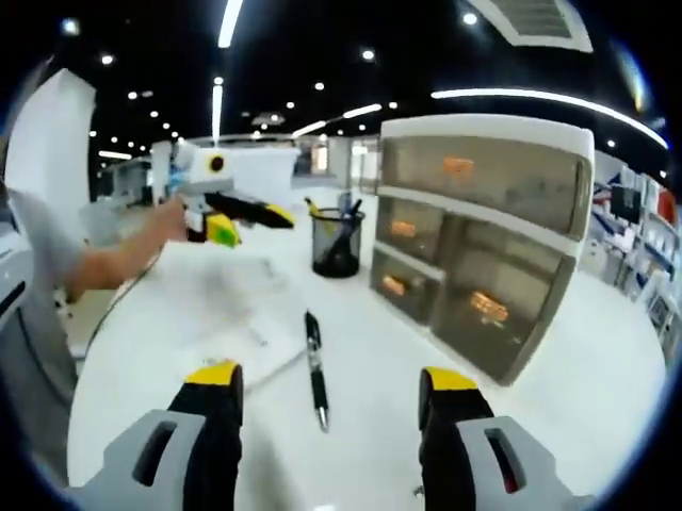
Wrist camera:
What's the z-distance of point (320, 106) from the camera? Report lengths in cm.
Looks like 419.2 centimeters.
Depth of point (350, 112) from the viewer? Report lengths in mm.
Roughly 4352 millimeters from the viewpoint.
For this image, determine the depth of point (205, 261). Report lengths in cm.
Close to 39.4 centimeters.
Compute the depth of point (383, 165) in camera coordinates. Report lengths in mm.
Around 245 millimeters.
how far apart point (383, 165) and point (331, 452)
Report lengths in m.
Roughly 0.283 meters in a straight line.
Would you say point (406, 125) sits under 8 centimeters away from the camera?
No
